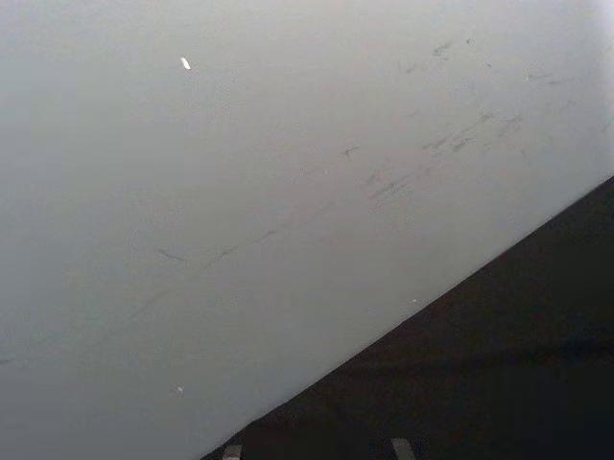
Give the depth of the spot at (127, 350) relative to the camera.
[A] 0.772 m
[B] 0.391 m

[B] 0.391 m

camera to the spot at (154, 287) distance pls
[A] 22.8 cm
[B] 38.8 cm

[B] 38.8 cm

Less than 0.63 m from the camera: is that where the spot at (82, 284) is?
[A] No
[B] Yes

[B] Yes

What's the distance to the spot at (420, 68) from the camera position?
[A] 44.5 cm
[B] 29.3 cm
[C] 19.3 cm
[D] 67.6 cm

[A] 44.5 cm

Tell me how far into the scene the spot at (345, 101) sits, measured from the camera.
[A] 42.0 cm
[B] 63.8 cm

[A] 42.0 cm

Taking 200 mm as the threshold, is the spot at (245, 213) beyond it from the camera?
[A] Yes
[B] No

[A] Yes

